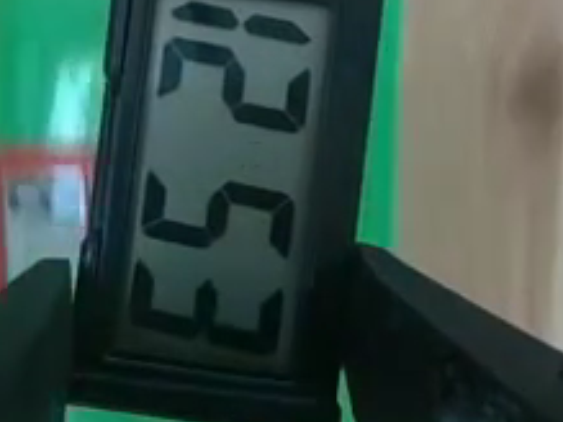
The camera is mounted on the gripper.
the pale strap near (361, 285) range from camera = Not in the image.
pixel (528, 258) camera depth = 23 centimetres.
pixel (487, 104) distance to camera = 22 centimetres.
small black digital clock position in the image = (237, 209)
